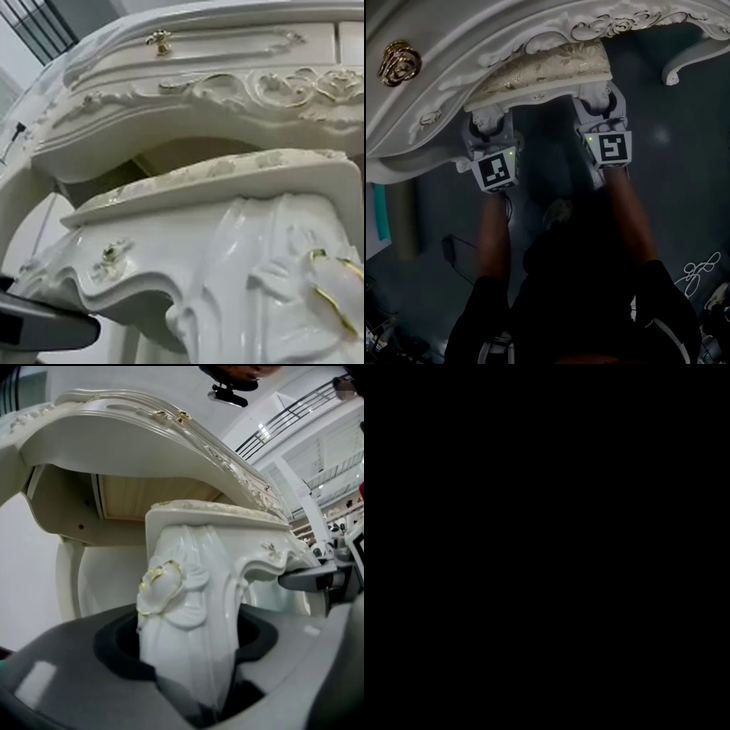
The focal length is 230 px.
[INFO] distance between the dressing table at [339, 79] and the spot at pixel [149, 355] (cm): 68.1
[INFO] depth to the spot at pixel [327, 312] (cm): 4.4
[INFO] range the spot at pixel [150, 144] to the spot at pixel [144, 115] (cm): 3.2
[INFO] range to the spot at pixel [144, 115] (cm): 24.2
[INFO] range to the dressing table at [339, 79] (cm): 14.5
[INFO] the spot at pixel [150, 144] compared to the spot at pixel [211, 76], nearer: spot at pixel [211, 76]
